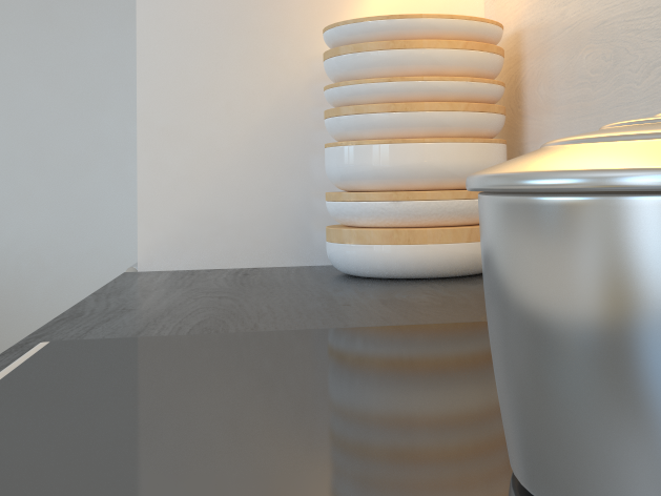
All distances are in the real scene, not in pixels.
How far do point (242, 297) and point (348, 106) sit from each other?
12.4 inches

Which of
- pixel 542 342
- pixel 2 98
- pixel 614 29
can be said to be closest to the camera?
pixel 542 342

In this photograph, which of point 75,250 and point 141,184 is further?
point 75,250

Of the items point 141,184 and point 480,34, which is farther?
point 141,184

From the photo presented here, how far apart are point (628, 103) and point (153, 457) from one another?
2.18 ft

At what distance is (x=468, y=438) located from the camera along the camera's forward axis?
470 mm

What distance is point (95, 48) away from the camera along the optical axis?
3.71 m

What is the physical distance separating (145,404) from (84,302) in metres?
0.58

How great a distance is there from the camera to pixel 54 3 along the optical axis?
145 inches

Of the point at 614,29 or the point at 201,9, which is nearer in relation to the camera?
the point at 614,29

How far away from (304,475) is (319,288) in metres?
0.77

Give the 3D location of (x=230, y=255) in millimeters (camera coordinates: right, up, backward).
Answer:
(-158, -11, -1513)

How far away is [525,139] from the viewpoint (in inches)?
51.7

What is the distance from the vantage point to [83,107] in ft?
12.2

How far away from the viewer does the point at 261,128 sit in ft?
4.93

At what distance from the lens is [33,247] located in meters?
3.75

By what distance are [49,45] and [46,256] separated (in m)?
0.83

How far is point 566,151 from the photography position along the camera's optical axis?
34cm

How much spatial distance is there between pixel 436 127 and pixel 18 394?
744 millimetres

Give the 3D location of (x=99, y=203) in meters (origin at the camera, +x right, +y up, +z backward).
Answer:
(-0.91, 0.18, -3.75)

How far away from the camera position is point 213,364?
2.26 ft

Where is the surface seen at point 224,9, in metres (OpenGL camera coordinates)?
(-0.17, 0.38, -1.48)

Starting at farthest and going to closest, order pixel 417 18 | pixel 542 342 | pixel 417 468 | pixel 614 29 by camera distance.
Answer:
1. pixel 417 18
2. pixel 614 29
3. pixel 417 468
4. pixel 542 342
